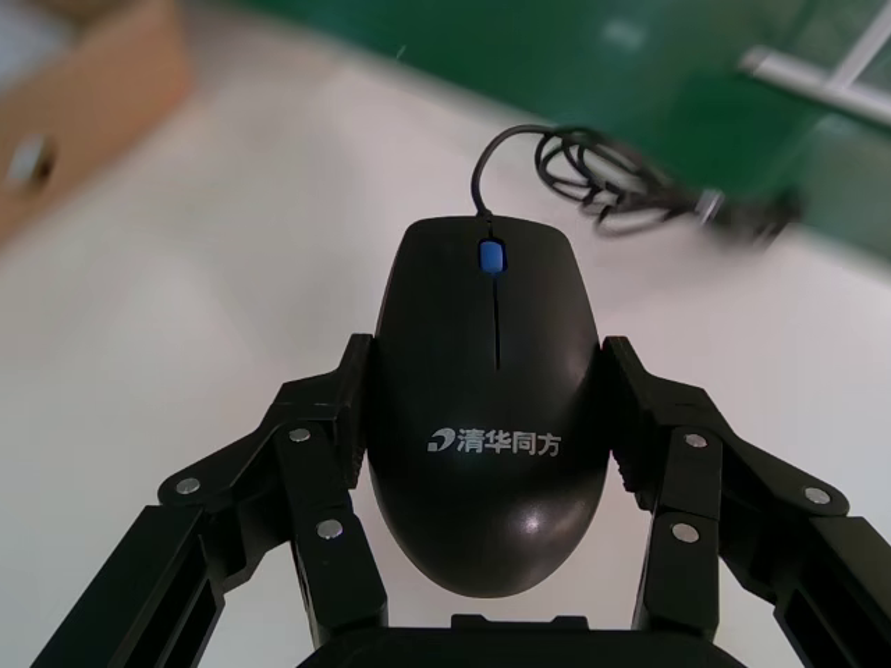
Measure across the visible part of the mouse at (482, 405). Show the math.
True size ≈ 9.1 cm
Edge pixels: (468, 218), (498, 595)
Size in pixels = √((498 − 468)² + (595 − 218)²) = 378 px
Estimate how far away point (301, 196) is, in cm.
29.1
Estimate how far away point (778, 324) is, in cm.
28.7
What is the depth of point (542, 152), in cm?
33.2
